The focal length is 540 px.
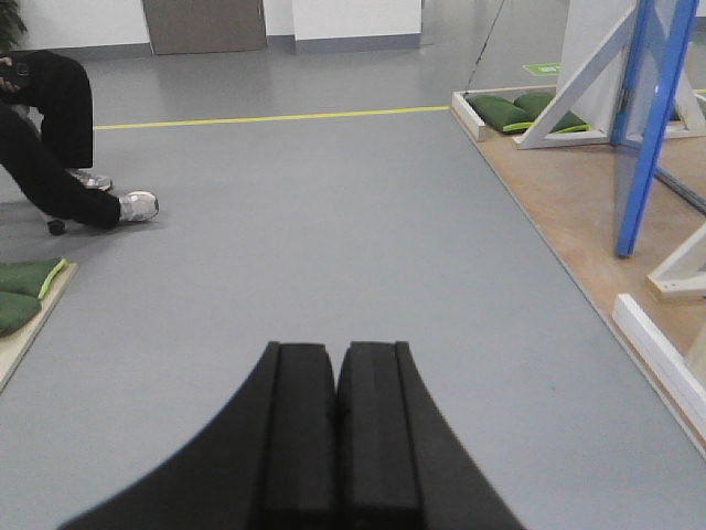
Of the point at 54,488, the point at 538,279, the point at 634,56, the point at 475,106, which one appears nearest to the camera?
the point at 54,488

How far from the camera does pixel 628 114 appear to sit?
2213 mm

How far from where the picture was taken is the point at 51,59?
1.918 metres

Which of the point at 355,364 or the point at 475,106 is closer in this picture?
the point at 355,364

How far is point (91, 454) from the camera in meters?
1.161

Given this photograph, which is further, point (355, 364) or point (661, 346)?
point (661, 346)

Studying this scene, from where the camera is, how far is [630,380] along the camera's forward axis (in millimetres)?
1268

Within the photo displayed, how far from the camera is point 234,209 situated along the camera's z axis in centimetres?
208.5

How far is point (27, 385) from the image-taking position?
1.347 meters

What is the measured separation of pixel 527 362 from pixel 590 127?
1.588m

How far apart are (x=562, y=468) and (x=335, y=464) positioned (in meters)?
1.143

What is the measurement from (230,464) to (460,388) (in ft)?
4.088

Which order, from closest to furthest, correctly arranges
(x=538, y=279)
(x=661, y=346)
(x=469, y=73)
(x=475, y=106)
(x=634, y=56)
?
(x=661, y=346) → (x=538, y=279) → (x=634, y=56) → (x=475, y=106) → (x=469, y=73)

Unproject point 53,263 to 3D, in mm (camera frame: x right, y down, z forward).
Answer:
(-905, 69, 1738)

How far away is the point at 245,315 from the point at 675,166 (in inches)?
70.90

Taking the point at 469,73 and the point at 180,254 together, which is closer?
the point at 180,254

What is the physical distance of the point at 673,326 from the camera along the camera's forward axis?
1390mm

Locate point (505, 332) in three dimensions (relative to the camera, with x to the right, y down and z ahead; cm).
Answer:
(43.2, 23.8, 142.2)

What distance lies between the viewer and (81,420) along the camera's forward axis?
1245mm

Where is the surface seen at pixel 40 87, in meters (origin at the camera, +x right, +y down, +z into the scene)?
(-1.056, -0.542, 1.938)

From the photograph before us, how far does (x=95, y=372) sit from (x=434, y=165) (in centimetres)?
154.8

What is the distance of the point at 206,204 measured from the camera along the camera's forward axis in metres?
2.134

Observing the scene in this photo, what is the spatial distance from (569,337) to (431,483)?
1433 mm
